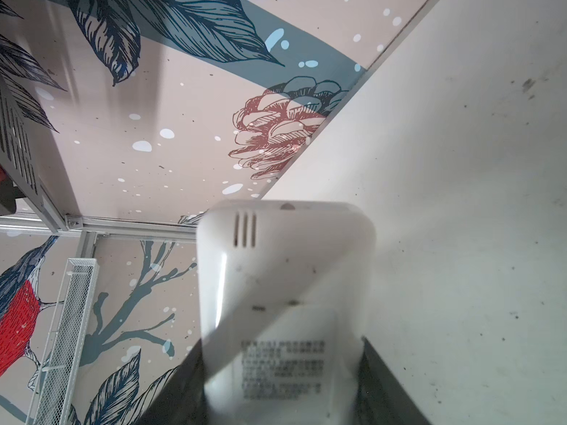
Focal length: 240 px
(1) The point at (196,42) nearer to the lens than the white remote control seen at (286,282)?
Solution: No
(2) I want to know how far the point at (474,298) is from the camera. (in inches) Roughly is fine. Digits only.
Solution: 7
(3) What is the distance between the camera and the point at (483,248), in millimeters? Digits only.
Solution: 169
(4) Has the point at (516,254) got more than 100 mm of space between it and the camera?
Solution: Yes
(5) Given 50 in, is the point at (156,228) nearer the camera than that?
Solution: Yes
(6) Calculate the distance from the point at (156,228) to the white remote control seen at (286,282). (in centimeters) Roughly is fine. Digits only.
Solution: 75
